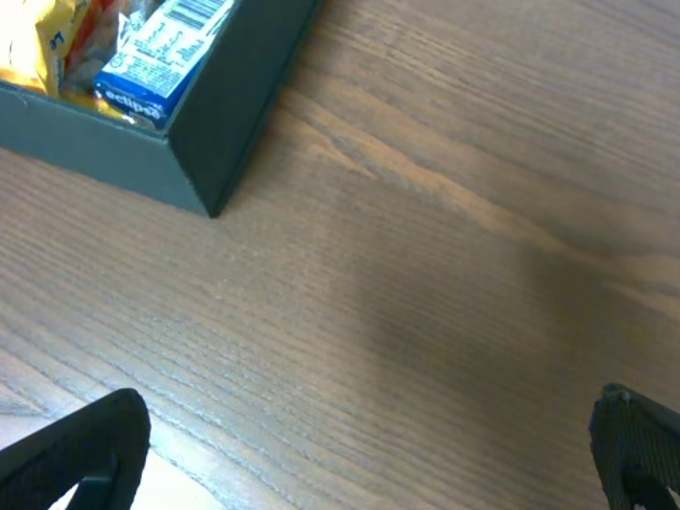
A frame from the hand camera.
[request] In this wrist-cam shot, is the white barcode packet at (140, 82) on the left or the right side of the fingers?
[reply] Left.
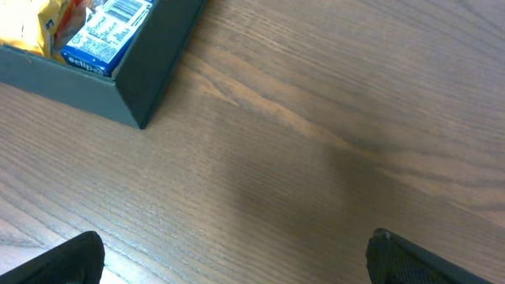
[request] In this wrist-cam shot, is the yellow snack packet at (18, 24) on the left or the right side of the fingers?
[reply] Left.
